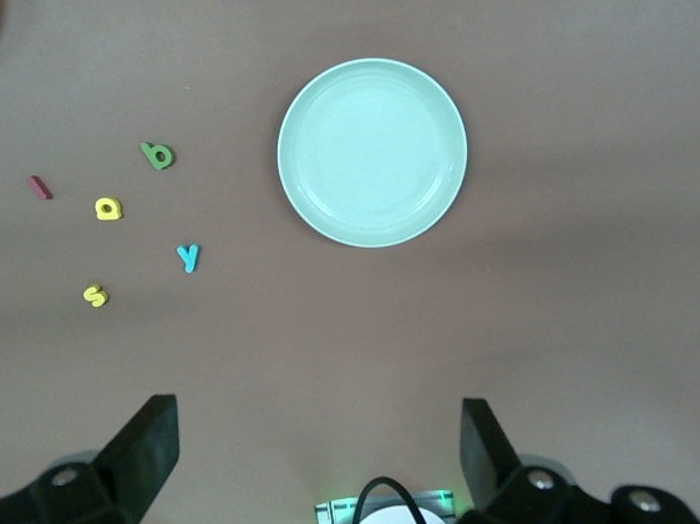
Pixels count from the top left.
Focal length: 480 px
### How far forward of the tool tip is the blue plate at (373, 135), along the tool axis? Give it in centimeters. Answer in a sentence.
In the pointing direction, the distance still to close between the jaws and the blue plate at (373, 135) is 37.2 centimeters.

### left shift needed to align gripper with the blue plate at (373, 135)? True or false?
false

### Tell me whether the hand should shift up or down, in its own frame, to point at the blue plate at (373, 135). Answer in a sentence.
In the gripper frame, the vertical direction toward the blue plate at (373, 135) is up.

